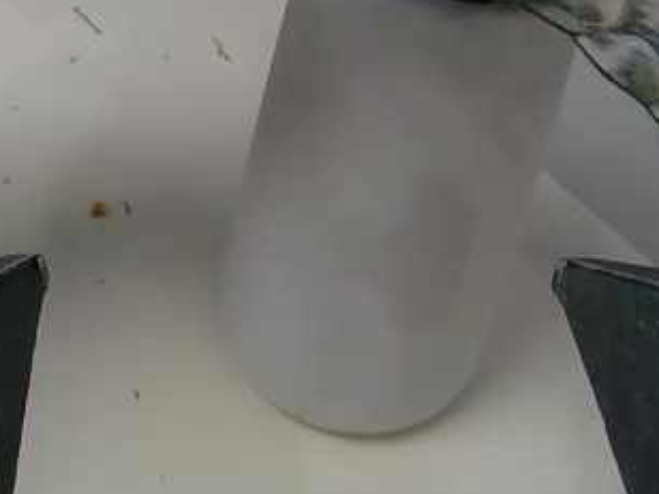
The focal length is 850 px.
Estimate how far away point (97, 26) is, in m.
0.380
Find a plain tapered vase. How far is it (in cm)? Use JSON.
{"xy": [396, 225], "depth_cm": 19.9}
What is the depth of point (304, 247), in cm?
21.3
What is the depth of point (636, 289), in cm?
8.8
